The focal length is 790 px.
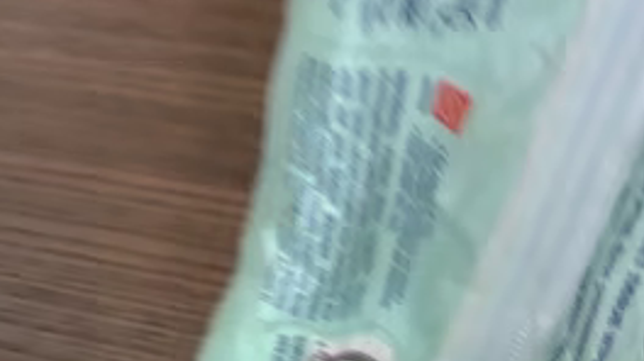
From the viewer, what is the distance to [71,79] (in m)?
0.141

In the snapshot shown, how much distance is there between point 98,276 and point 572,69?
0.096 m

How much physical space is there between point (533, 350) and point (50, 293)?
0.306ft

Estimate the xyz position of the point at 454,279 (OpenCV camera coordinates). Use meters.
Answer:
(0.018, 0.014, 0.111)

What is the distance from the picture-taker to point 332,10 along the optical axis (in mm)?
101

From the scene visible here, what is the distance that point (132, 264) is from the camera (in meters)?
0.149

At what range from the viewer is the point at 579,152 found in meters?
0.101

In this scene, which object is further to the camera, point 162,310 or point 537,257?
point 162,310

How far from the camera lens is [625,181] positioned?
102 millimetres

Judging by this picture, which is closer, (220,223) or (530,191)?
(530,191)

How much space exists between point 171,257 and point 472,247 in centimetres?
6.2

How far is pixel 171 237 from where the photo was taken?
146mm

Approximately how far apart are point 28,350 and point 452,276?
0.094m

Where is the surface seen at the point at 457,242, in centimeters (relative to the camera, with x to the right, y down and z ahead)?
(1.8, 0.8, 10.9)

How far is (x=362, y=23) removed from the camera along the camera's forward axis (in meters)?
0.101

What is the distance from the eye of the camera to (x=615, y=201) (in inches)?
4.05

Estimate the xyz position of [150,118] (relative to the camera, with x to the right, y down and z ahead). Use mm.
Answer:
(-31, -11, 141)

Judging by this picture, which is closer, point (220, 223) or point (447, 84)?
point (447, 84)

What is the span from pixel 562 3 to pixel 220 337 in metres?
0.072

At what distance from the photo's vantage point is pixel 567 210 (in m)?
0.104

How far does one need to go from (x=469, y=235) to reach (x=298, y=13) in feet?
0.123
